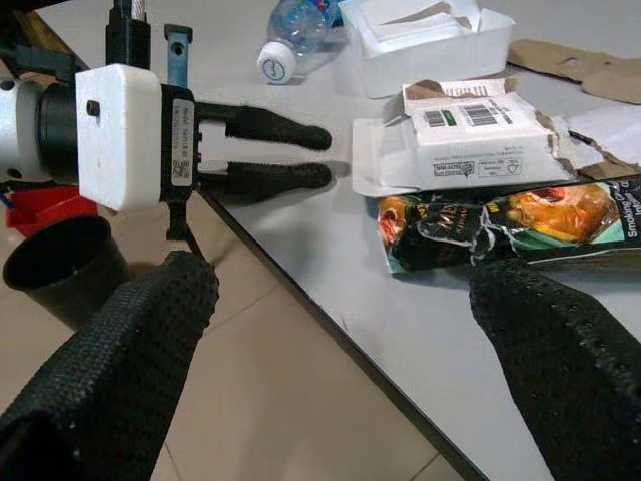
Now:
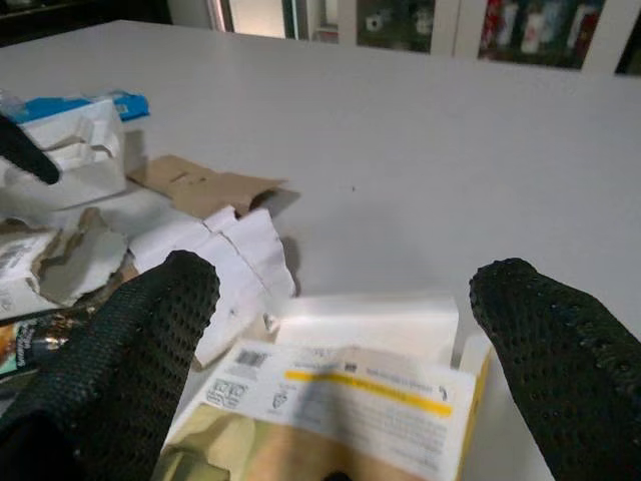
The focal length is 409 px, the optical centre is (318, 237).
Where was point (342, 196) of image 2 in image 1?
out of view
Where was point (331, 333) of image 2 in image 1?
out of view
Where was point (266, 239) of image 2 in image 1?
out of view
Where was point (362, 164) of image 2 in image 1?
out of view
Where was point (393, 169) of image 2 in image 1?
out of view
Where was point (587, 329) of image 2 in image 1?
on the gripper
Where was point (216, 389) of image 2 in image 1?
out of view
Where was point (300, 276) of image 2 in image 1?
out of view
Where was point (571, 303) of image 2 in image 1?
on the gripper
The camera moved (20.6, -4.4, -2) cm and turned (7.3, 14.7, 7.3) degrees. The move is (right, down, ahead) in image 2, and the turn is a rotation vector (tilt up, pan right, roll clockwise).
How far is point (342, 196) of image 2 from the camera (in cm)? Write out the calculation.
Same point in image 1: out of view, so can't triangulate
Estimated depth ~ 30.0 cm
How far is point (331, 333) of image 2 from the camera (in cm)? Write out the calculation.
Same point in image 1: out of view, so can't triangulate
Estimated depth ~ 20.2 cm
